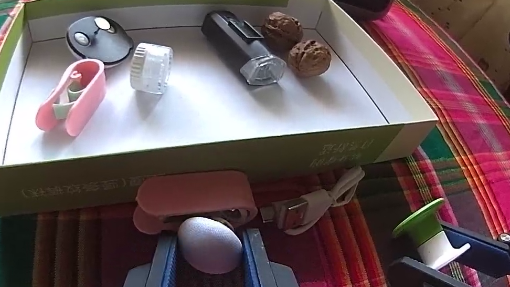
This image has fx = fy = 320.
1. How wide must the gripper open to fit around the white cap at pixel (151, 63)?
0.021 meters
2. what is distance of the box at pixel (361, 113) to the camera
0.199 meters
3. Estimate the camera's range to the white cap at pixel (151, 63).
0.164 meters
